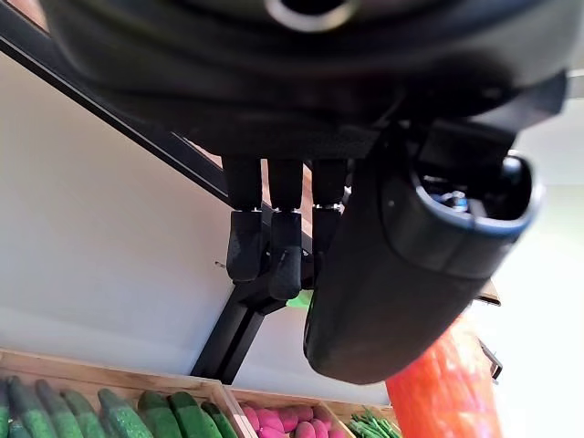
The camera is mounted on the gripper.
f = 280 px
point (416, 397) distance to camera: 12.5 cm
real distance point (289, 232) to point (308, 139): 10.2 cm
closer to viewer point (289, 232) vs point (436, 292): point (436, 292)
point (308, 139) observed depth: 6.7 cm
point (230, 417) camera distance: 57.0 cm
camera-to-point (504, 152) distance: 5.4 cm
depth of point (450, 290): 6.0 cm
